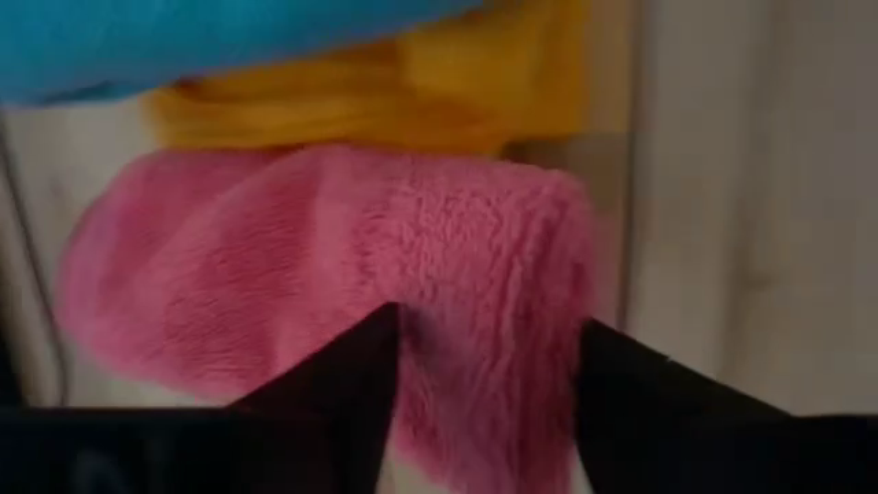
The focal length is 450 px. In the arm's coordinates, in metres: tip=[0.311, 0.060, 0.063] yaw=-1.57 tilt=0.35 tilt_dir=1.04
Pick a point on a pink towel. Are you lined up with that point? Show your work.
Pink towel: at (480, 275)
Going straight down, the gripper lands at: (483, 328)
Error right in the image ≈ 0.003 m
Error up in the image ≈ 0.017 m
Image right, in the arm's axes = (cos(yaw), sin(yaw)) = (cos(-1.57), sin(-1.57)) = (0.001, -1.000)
Image up, in the arm's axes = (-sin(yaw), cos(yaw)) = (1.000, 0.001)
Move = error right × image right + error up × image up = 0.003 × (0.001, -1.000) + 0.017 × (1.000, 0.001) = (0.017, -0.003) m
New position = tip + move = (0.311, 0.060) + (0.017, -0.003) = (0.328, 0.057) m
Length of the move = √(0.017² + (-0.003)²) = 0.017 m
Lined up (within 0.02 m)? 0.017 < 0.02, so yes
